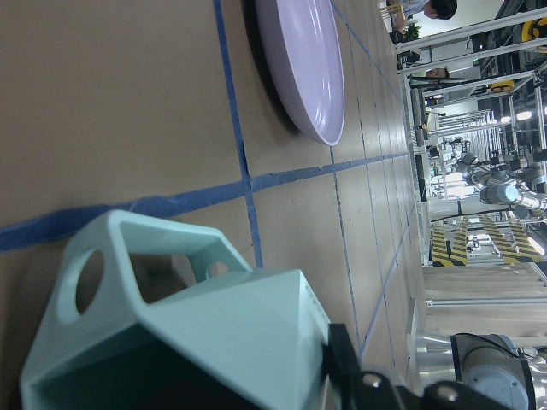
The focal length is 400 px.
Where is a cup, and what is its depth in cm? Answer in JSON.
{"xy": [213, 334], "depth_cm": 10.7}
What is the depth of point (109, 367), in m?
0.124
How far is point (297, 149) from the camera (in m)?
0.364
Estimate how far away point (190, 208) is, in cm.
20.0
